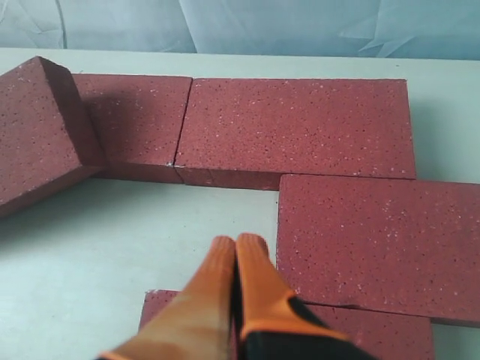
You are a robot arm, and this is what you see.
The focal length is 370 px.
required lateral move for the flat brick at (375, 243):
Right
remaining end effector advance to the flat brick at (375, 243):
17.5 cm
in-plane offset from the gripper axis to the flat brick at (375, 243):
Right by 12.0 cm / down by 10.4 cm
